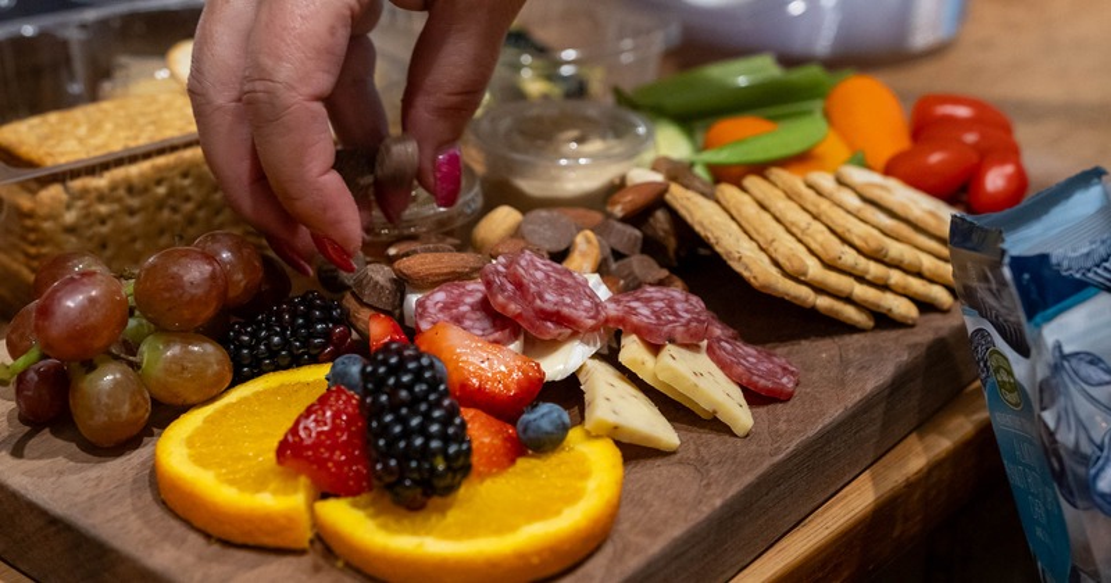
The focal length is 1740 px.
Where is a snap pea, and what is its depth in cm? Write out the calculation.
Position in the image: (743, 93)
Edges: (638, 107), (833, 78)
Span in the image = √((833 - 638)² + (107 - 78)²) = 197 px
Real span ≈ 6.6 cm
Distance from the camera = focal length · real span / span in the image = 1740 · 6.6 / 197 = 58.3 cm
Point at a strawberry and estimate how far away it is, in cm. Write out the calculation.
Position in the image: (483, 371)
Edges: (421, 332), (532, 400)
Span in the image = √((532 - 421)² + (400 - 332)²) = 130 px
Real span ≈ 3.0 cm
Distance from the camera = focal length · real span / span in the image = 1740 · 3.0 / 130 = 40.2 cm
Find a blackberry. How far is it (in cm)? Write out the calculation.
Position in the image: (413, 425)
Edges: (393, 342), (429, 497)
Span in the image = √((429 - 393)² + (497 - 342)²) = 159 px
Real span ≈ 3.3 cm
Distance from the camera = focal length · real span / span in the image = 1740 · 3.3 / 159 = 36.1 cm
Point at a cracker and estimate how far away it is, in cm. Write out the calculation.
Position in the image: (756, 257)
Edges: (664, 196), (870, 329)
Span in the image = √((870 - 664)² + (329 - 196)²) = 245 px
Real span ≈ 6.5 cm
Distance from the camera = focal length · real span / span in the image = 1740 · 6.5 / 245 = 46.2 cm
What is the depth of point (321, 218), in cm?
42.2
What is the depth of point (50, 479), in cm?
39.1
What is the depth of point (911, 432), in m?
0.453
